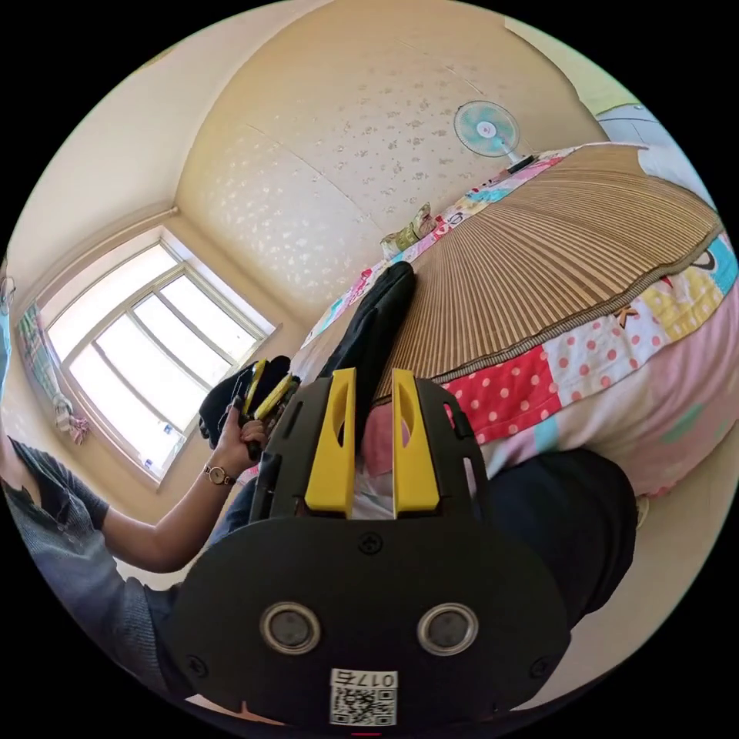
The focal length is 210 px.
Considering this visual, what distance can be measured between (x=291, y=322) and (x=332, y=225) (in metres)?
1.323

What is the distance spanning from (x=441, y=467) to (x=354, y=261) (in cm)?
232.7

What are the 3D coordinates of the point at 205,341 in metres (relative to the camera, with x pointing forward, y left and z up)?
(2.067, 1.862, 0.411)

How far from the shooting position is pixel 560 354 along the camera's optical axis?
15.8 cm

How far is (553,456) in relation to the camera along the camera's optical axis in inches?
5.44

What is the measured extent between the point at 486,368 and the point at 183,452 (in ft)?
7.272

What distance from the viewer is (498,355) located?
0.225 metres

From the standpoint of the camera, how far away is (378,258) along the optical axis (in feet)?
6.396

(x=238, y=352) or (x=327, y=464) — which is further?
(x=238, y=352)

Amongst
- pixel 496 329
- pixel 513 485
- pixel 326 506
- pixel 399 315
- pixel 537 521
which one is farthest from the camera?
pixel 399 315

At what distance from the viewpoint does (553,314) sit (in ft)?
0.607

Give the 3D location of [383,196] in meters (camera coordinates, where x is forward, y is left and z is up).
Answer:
(1.511, -0.153, 1.588)

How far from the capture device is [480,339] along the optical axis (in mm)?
265

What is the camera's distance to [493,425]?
0.191m

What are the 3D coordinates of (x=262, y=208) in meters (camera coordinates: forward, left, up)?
(1.782, 1.148, 1.846)

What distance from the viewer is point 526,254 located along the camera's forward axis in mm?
305

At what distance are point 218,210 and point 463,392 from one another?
329.1cm

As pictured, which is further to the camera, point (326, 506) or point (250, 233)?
point (250, 233)

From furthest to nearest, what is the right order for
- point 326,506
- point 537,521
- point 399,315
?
1. point 399,315
2. point 537,521
3. point 326,506

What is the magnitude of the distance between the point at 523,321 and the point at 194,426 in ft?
7.531

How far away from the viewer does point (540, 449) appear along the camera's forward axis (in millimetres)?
150

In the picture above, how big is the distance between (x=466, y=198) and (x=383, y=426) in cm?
183.9
